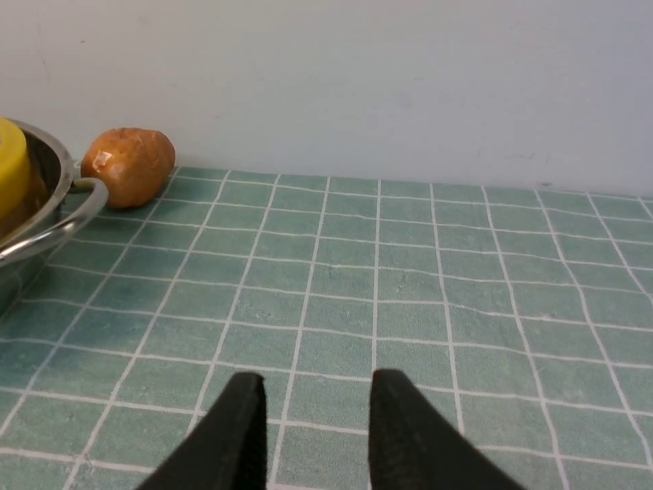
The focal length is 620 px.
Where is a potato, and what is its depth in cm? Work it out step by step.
Location: (130, 157)
Opposite edges: (104, 132), (156, 192)
Apparent span = sqrt((156 - 104)**2 + (192 - 132)**2) = 79 px
Physical span ~ 5.9 cm
Distance = focal length * physical span / apparent span = 620 * 5.9 / 79 = 46.3 cm
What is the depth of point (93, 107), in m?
0.553
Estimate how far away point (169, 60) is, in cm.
51.7
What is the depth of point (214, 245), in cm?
45.1
